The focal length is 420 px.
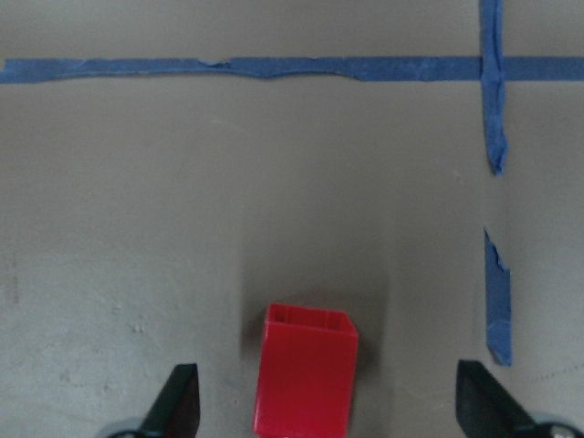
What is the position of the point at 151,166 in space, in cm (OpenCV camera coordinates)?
(-5.6, -2.1, 16.9)

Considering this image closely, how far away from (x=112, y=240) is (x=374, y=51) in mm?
129

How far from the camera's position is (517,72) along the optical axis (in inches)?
6.74

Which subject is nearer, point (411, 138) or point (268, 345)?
point (268, 345)

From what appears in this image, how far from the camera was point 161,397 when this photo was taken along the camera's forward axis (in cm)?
12.2

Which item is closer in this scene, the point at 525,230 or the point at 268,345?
the point at 268,345

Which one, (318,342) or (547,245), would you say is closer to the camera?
(318,342)

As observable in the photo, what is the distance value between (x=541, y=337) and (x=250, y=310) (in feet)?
0.389

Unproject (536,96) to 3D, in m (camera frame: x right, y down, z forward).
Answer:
(0.098, -0.050, 0.171)

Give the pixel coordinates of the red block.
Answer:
(307, 380)

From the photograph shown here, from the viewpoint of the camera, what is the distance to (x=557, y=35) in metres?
0.171

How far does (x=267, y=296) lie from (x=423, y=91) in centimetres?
10.3

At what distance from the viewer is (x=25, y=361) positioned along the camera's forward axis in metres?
0.168

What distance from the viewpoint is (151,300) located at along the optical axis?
16.9cm

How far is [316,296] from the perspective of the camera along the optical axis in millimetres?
170

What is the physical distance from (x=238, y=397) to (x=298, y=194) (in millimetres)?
85

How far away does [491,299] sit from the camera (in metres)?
0.171

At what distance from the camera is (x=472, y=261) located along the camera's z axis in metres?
0.171
